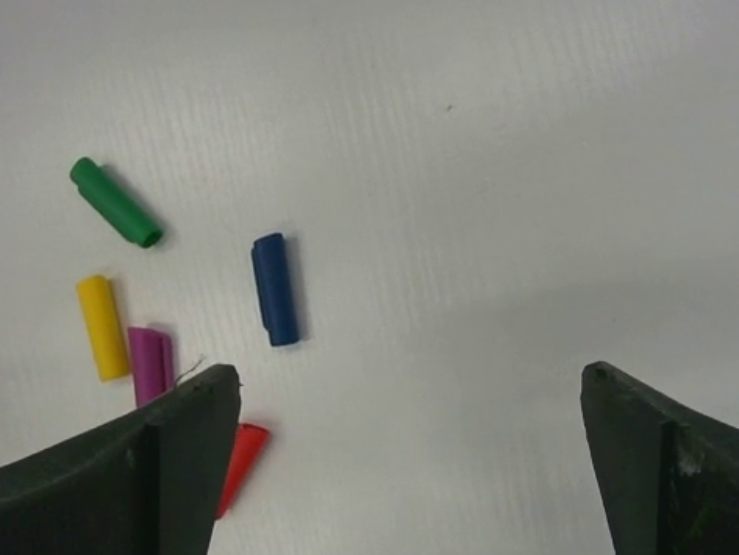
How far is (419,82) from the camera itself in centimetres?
22.7

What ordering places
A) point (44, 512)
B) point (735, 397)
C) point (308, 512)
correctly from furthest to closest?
1. point (308, 512)
2. point (735, 397)
3. point (44, 512)

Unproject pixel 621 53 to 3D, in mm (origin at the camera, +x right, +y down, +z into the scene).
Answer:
(87, -78, 210)

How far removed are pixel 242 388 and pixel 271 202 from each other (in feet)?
0.241

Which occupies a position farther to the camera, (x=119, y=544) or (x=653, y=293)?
(x=653, y=293)

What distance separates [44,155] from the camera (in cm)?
26.4

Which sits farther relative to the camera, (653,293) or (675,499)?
(653,293)

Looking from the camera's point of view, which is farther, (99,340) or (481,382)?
(99,340)

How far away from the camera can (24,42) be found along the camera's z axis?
0.265m

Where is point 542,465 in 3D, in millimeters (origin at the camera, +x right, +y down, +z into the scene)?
(63, 68, 217)

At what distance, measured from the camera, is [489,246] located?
0.725 feet

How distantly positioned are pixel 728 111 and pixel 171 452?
20.3 centimetres

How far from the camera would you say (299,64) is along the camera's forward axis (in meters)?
0.237

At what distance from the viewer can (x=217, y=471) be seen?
13.3 cm

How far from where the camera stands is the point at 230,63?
0.244 metres

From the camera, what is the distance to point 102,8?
0.257 metres

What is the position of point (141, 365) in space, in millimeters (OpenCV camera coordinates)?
(-89, 35, 245)

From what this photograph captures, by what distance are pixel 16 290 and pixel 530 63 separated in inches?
8.92

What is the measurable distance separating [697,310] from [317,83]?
0.525 feet

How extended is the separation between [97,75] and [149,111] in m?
0.027

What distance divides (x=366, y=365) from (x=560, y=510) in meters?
0.089

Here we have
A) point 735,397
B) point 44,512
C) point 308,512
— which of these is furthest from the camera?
point 308,512

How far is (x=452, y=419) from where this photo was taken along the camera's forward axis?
22.5cm
